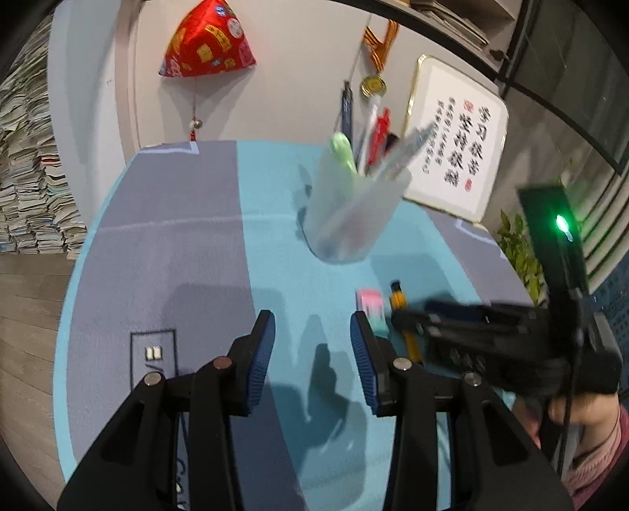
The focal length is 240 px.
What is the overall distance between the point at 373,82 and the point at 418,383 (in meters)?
0.622

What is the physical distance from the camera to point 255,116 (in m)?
0.497

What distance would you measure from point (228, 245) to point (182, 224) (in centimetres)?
5.6

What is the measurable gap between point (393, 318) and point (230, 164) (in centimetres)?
27.1

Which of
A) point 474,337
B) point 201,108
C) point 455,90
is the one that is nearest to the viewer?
point 474,337

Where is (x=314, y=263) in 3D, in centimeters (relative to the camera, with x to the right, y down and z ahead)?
(-0.1, 0.7, 21.8)

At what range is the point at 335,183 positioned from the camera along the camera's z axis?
0.170 meters

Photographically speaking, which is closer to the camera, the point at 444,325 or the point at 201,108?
the point at 444,325

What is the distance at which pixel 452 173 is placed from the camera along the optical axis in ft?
1.034

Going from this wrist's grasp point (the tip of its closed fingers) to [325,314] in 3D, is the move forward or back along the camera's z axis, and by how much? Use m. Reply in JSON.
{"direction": "forward", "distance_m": 0.057}

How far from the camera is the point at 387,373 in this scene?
74mm

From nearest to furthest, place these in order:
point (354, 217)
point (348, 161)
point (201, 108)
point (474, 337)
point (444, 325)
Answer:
point (474, 337) → point (444, 325) → point (348, 161) → point (354, 217) → point (201, 108)

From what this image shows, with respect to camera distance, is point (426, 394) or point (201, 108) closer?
point (426, 394)

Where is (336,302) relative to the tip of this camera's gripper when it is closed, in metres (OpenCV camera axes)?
(0.017, 0.003, 0.066)

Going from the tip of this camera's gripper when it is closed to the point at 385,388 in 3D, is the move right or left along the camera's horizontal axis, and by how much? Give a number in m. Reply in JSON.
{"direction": "right", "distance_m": 0.023}

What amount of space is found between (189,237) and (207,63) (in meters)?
0.342

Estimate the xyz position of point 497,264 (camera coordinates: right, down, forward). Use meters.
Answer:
(0.283, 0.012, 0.298)

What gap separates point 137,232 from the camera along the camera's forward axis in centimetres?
18.8

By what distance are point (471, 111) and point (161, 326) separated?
474 millimetres

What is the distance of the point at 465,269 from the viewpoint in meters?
0.268

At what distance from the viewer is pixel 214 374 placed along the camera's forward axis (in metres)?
0.070

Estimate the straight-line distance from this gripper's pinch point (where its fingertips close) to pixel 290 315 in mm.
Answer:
54

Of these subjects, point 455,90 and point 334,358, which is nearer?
point 334,358

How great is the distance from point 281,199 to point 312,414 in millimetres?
217

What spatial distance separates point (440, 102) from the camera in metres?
0.269

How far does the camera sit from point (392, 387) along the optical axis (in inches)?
2.77

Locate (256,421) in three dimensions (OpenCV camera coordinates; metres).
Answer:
(-0.038, 0.104, 0.123)
